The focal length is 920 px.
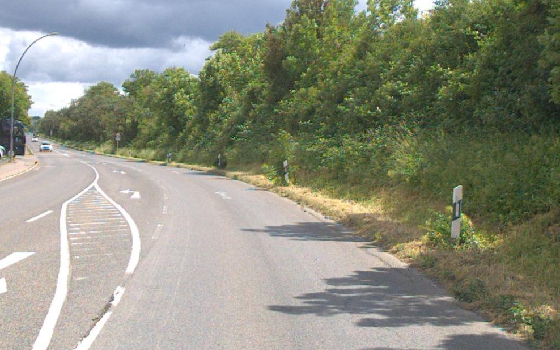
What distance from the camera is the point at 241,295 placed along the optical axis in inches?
378

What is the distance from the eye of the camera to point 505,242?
1336 cm

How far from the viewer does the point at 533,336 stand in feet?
25.2

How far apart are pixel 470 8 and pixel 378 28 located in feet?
33.7

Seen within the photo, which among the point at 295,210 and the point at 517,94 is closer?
the point at 517,94

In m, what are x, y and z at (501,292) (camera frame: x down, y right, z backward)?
(1.12, 2.21, -9.22)

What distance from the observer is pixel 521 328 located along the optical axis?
26.9ft

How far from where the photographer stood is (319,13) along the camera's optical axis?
52.8 m

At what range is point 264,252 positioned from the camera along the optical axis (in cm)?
1376

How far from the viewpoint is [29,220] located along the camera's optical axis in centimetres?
1931

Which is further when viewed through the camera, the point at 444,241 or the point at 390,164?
the point at 390,164

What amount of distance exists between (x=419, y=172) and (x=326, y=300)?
11.7m

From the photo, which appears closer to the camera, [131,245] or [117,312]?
[117,312]

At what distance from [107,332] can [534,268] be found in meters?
5.49

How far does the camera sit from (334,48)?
44.5 metres

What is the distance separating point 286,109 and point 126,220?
30267 millimetres

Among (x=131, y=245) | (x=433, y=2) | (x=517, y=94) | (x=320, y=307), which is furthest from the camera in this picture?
(x=433, y=2)

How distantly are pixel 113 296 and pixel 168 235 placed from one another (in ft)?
22.3

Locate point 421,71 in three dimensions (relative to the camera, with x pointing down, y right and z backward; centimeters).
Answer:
(-300, 430, -2766)

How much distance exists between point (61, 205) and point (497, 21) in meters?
12.0

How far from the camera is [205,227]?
18.1 m

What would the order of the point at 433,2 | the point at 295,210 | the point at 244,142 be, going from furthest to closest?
1. the point at 244,142
2. the point at 433,2
3. the point at 295,210

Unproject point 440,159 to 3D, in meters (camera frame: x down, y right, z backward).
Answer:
(-0.32, 3.50, -19.98)
